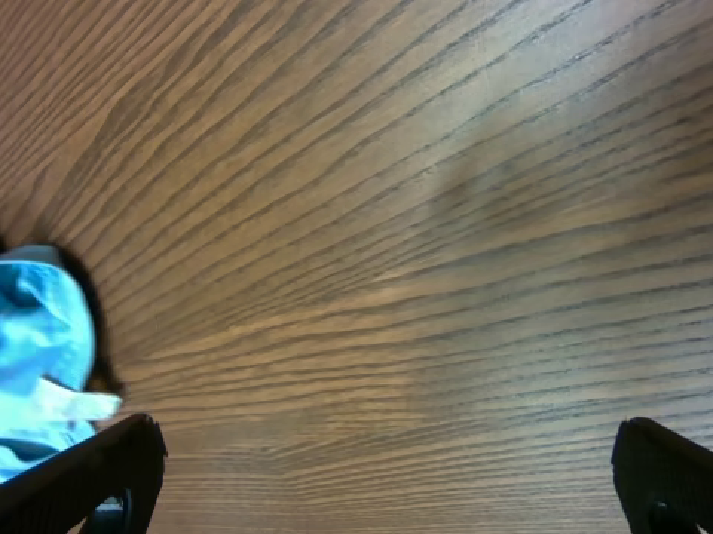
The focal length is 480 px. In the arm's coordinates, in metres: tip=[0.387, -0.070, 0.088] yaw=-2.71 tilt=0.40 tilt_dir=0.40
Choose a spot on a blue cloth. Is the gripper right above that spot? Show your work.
Blue cloth: at (3, 319)
Where the gripper would land: (491, 262)
Error right in the image: about -0.281 m
Error up in the image: about -0.077 m
Image right, in the arm's axes = (cos(yaw), sin(yaw)) = (cos(-2.71), sin(-2.71)) = (-0.908, -0.418)
Image up, in the arm's axes = (-sin(yaw), cos(yaw)) = (0.418, -0.908)
Move = error right * image right + error up * image up = -0.281 * (-0.908, -0.418) + (-0.077) * (0.418, -0.908) = (0.223, 0.187) m
New position = tip + move = (0.387, -0.070) + (0.223, 0.187) = (0.610, 0.117) m
Length of the move = sqrt(0.223^2 + 0.187^2) = 0.291 m
Lined up (within 0.02 m)? 0.291 >= 0.02, so no
